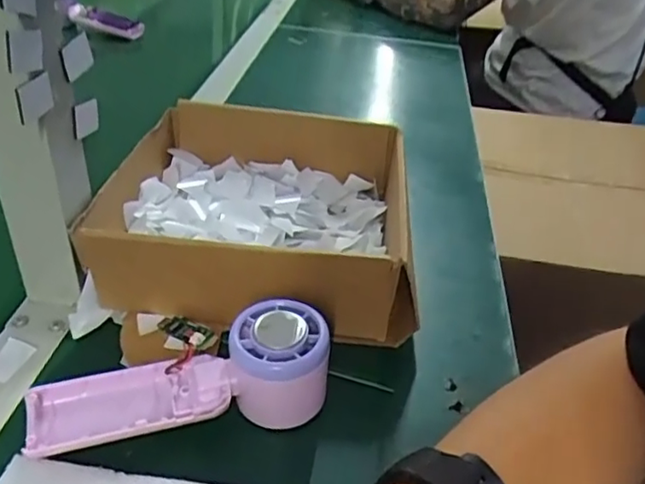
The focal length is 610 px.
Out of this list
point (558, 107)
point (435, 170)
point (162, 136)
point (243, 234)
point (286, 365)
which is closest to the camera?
point (286, 365)

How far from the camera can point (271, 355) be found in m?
0.332

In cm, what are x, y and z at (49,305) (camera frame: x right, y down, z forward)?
(-18.8, 4.4, 42.0)

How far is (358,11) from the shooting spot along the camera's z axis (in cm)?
114.4

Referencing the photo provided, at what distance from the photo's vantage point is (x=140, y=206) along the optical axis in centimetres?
46.9

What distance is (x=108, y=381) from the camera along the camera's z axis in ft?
1.135

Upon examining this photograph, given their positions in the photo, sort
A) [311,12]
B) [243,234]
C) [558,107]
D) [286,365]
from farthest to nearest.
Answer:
[558,107], [311,12], [243,234], [286,365]

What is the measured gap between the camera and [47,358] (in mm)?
389

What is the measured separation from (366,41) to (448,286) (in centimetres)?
62.7

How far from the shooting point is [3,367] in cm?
37.5

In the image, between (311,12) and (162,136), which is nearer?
(162,136)

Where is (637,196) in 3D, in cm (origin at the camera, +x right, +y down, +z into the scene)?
(39.5, -5.7, 76.4)

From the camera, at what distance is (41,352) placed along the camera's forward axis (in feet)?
1.279

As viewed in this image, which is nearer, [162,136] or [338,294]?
[338,294]

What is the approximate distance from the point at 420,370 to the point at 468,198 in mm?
238

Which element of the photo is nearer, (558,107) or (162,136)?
(162,136)

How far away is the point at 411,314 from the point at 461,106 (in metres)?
0.465

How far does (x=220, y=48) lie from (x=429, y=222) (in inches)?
80.95

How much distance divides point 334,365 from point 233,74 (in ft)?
3.050

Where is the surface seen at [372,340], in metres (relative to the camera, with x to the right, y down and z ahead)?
(0.034, 0.067, 0.412)

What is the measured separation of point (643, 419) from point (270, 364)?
190mm

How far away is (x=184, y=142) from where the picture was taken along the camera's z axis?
556mm

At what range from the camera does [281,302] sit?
14.17 inches
